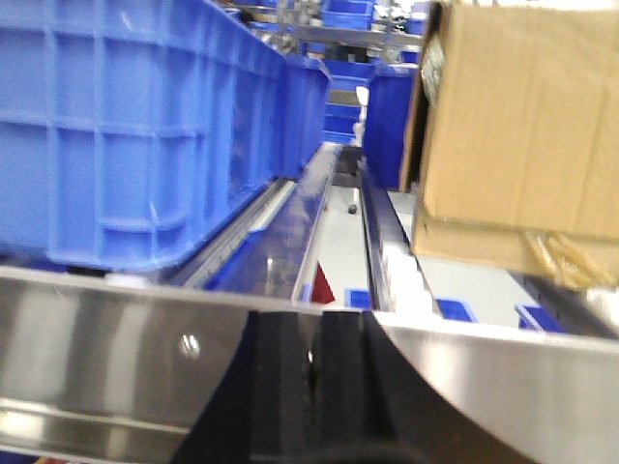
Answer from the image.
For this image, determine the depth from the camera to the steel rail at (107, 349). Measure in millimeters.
around 215 millimeters
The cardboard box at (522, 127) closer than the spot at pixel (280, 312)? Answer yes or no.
no
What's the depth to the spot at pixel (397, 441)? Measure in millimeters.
around 67 millimeters
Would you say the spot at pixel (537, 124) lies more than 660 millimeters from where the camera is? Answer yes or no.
no
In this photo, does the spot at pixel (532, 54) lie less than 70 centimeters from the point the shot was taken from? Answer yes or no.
yes
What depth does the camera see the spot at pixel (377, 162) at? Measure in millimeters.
around 737 millimeters
